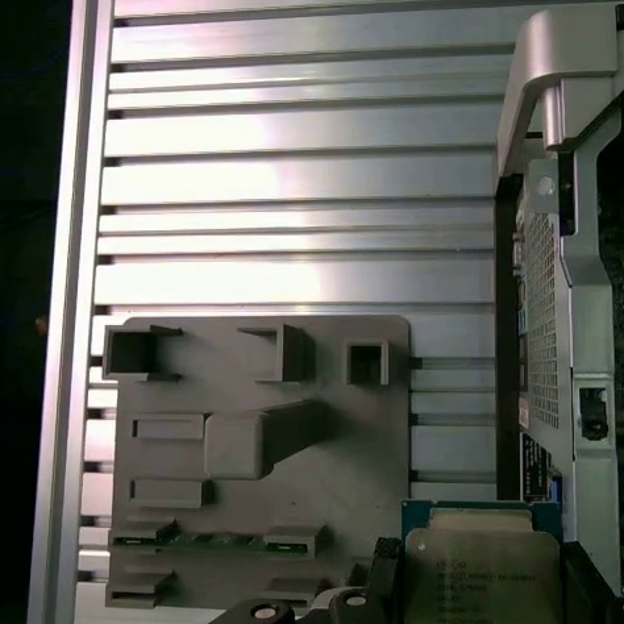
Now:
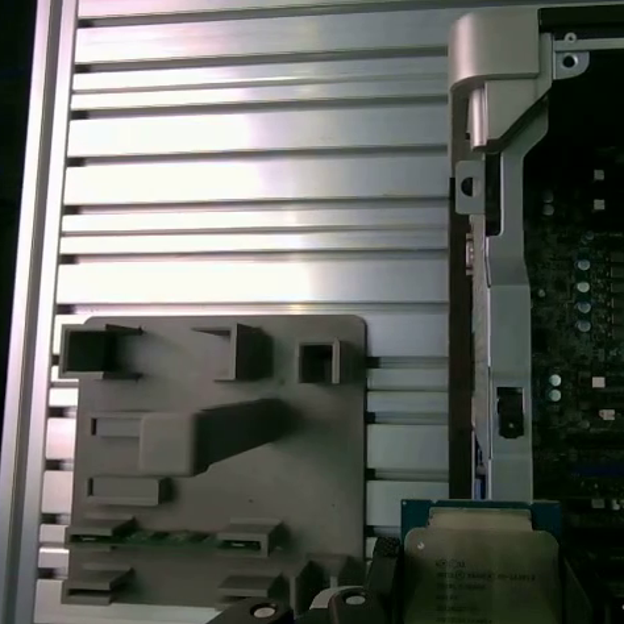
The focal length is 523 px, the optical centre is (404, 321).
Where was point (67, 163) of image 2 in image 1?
[104, 163]
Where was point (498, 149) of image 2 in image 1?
[571, 148]
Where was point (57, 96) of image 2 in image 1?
[93, 95]
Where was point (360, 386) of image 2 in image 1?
[404, 387]
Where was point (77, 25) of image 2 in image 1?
[112, 24]
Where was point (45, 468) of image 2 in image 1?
[83, 469]
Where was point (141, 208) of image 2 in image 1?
[179, 208]
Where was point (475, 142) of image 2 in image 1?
[549, 141]
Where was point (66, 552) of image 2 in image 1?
[107, 555]
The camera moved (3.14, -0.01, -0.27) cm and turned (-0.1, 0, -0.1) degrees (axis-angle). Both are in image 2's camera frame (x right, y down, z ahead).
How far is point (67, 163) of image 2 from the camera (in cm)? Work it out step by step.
Same point in image 1: (104, 163)
Lens distortion: small
Without the rotation = (104, 163) rotated by (0.1, 0, 0.1) degrees = (104, 161)
Parallax in x = 104 − 67 = 37 px
Pixels from centre = 104 − 404 = -300 px
Depth = (focal length × move right − pixels from centre × move ahead) ÷ parallax = (523 × 3.14 − (-300) × (-0.27)) ÷ 37 = (1642.22 − 81) ÷ 37 = 1561.22 ÷ 37 = 42.2 cm
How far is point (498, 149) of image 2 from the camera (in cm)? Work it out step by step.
Same point in image 1: (571, 148)
Lens distortion: small
Without the rotation = (571, 148) rotated by (0.1, 0, 0.1) degrees = (571, 147)
Parallax in x = 571 − 498 = 73 px
Pixels from centre = 571 − 404 = 167 px
Depth = (focal length × move right − pixels from centre × move ahead) ÷ parallax = (523 × 3.14 − 167 × (-0.27)) ÷ 73 = (1642.22 − (-45.09)) ÷ 73 = 1687.31 ÷ 73 = 23.1 cm
